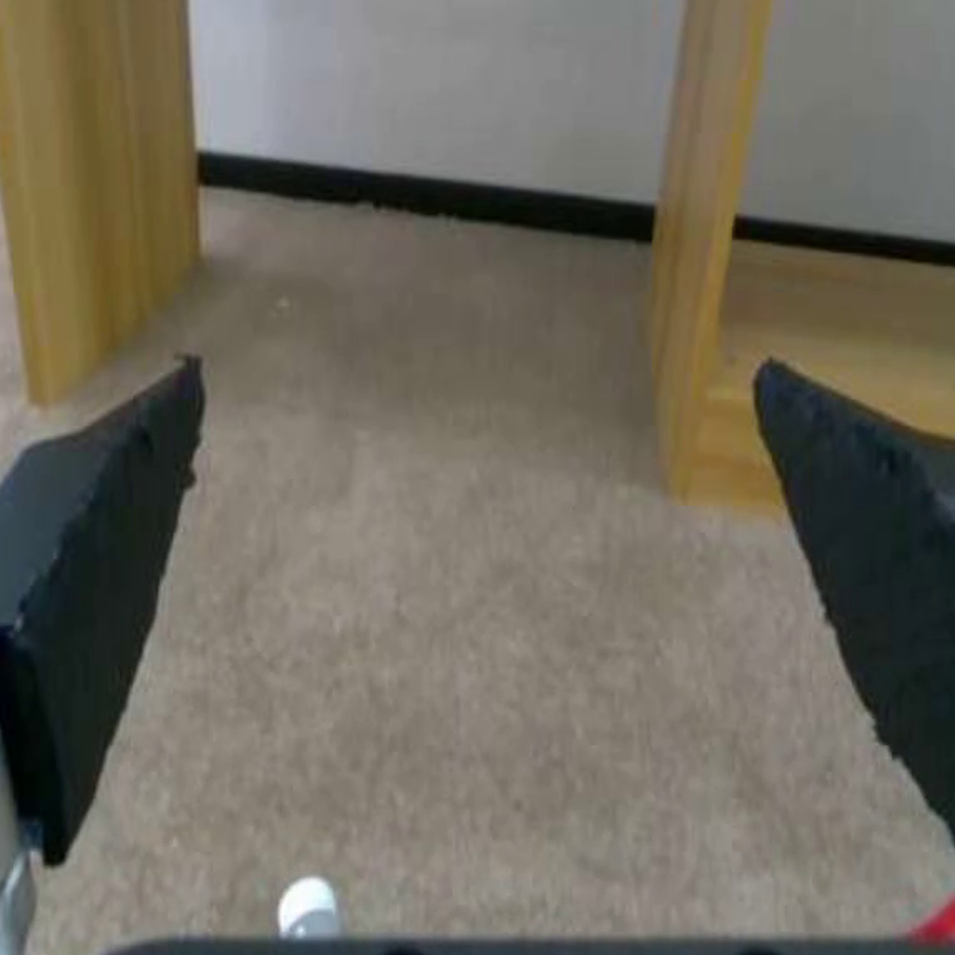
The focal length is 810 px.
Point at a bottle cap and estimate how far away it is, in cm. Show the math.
Position in the image: (306, 909)
Edges: (277, 908), (340, 908)
Span in pixels = 340 - 277 = 63 px
Physical span ~ 3.4 cm
Depth = focal length * physical span / span in pixels = 810 * 3.4 / 63 = 43.7 cm
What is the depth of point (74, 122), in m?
0.841
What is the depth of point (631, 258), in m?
1.248
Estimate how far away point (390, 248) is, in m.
1.231
